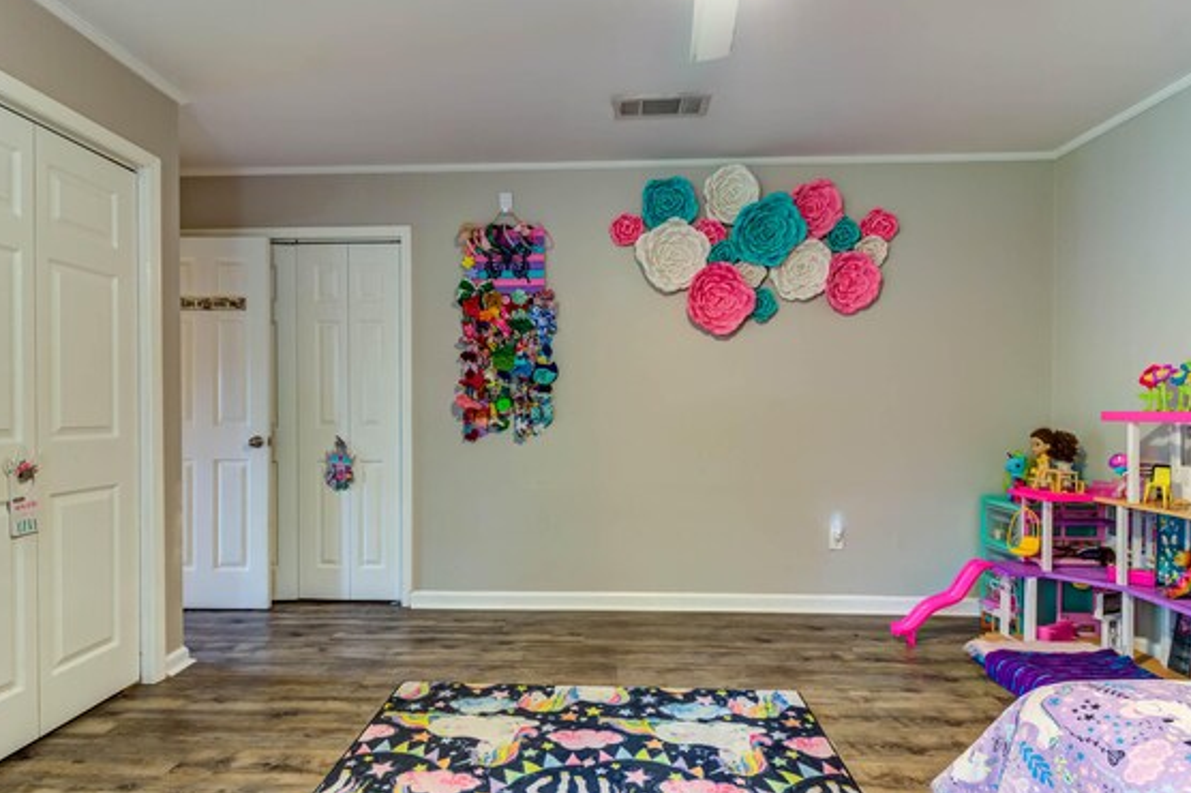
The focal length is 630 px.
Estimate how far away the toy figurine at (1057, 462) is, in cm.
303.3
